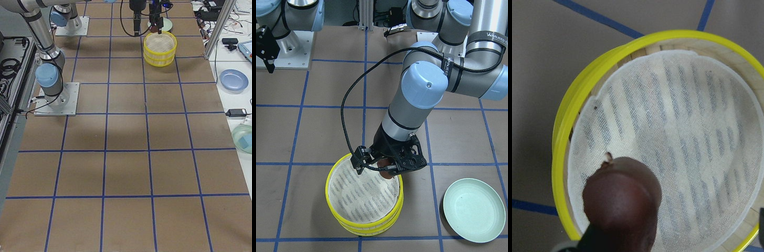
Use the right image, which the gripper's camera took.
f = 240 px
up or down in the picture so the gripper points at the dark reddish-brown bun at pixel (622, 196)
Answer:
Up.
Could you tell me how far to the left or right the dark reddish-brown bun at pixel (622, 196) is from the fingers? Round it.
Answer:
Left: 3 centimetres.
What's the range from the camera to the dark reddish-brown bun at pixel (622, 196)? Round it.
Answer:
12 centimetres.
